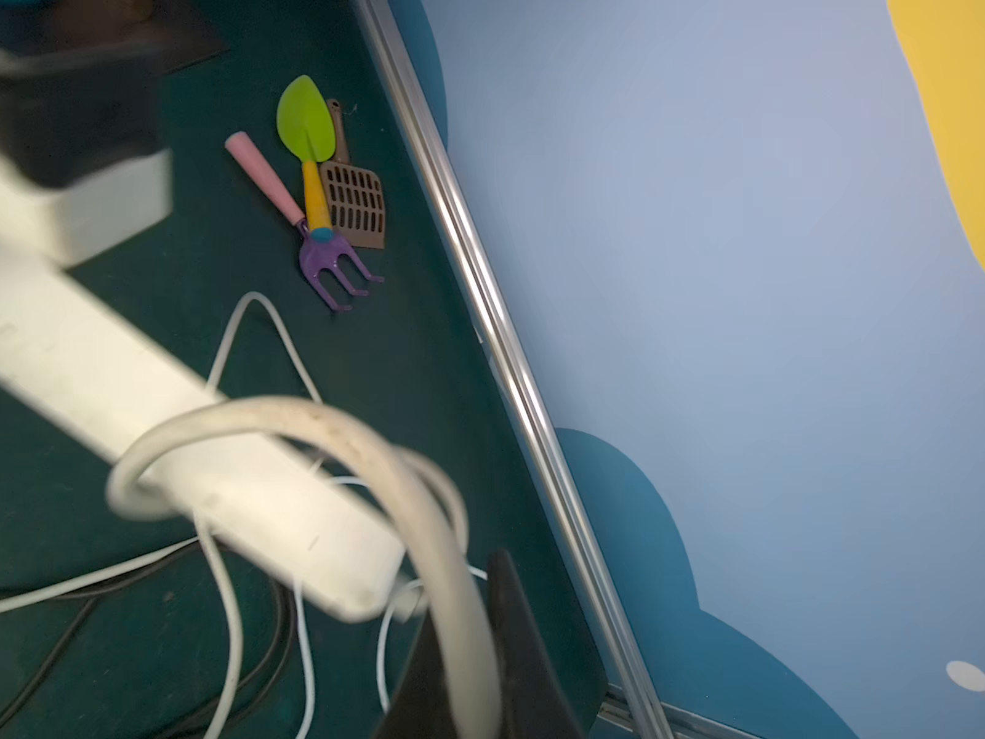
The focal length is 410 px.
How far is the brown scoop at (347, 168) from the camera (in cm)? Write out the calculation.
Real size ≈ 20.2 cm
Endpoints: (330, 99), (368, 248)
Apparent size = √((368 − 330)² + (248 − 99)²) = 154 px
Depth = focal length × real size / apparent size = 410 × 20.2 / 154 = 53.8 cm
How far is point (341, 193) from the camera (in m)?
0.52
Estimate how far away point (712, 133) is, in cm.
38.3
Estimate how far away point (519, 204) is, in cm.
54.2
